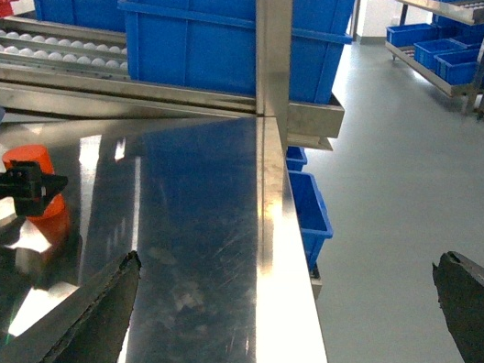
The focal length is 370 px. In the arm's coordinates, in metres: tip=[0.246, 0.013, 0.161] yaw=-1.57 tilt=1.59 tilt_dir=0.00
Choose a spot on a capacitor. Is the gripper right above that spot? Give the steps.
Capacitor: pixel (51, 224)
Spot straight below the gripper: below the picture
Offset right in the picture ≈ -0.256 m
Offset up in the picture ≈ 0.281 m
Picture right, in the arm's axes = (cos(yaw), sin(yaw)) = (cos(-1.57), sin(-1.57)) = (0.001, -1.000)
Picture up, in the arm's axes = (-sin(yaw), cos(yaw)) = (1.000, 0.001)
Move = offset right × picture right + offset up × picture up = -0.256 × (0.001, -1.000) + 0.281 × (1.000, 0.001) = (0.281, 0.256) m
Goal = tip + move = (0.246, 0.013) + (0.281, 0.256) = (0.527, 0.269) m
Distance to move = √(0.281² + 0.256²) = 0.380 m
Lined up (within 0.02 m)? 0.380 ≥ 0.02, so no
